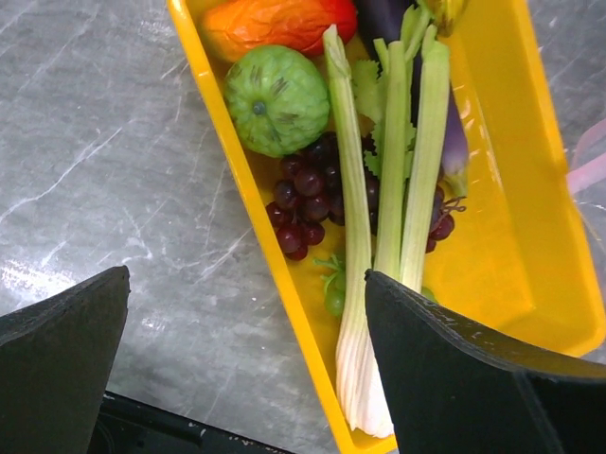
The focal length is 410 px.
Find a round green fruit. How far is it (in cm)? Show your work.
Position in the image: (276, 87)
Edges: (255, 47), (299, 148)
Size in pixels = √((299 - 255)² + (148 - 47)²) = 110 px
Physical size ≈ 6.9 cm
Depth = focal length × physical size / size in pixels = 410 × 6.9 / 110 = 25.7 cm
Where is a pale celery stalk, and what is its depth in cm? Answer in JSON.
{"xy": [359, 387], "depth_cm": 30.1}
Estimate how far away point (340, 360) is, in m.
0.31
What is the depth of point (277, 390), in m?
0.36
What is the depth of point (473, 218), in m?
0.37
